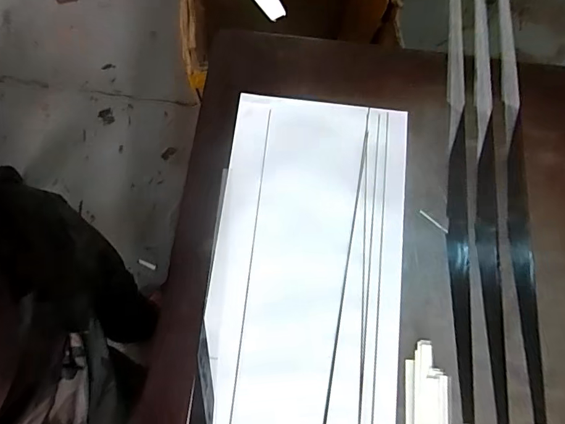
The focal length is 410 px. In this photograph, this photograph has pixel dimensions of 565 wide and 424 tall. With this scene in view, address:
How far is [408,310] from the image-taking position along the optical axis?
527 millimetres

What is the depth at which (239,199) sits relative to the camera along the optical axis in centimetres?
54.5

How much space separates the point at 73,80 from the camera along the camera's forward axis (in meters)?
1.47

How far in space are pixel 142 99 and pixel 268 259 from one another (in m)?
1.14

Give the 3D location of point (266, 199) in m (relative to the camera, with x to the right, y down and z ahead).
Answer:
(-0.021, -0.017, 0.546)

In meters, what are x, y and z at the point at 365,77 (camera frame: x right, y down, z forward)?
(0.118, -0.191, 0.586)

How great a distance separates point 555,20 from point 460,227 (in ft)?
4.83

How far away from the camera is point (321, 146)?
565mm

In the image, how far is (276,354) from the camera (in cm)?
50.4

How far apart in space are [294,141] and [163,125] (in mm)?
972

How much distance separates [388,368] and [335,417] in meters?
0.09

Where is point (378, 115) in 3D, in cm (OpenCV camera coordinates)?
(13.4, -13.5, 57.9)

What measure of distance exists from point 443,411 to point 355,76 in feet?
1.46

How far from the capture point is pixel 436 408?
497 mm

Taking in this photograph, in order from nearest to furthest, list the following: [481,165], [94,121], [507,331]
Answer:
[507,331], [481,165], [94,121]

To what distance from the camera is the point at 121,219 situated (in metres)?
1.35

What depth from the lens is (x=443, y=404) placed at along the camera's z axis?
49.9 cm

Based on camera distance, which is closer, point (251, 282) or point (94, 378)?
point (251, 282)

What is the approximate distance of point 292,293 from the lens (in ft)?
1.72

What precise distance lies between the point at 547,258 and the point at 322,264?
0.29 m

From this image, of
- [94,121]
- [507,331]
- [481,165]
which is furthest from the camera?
[94,121]

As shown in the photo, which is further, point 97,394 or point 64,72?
point 64,72
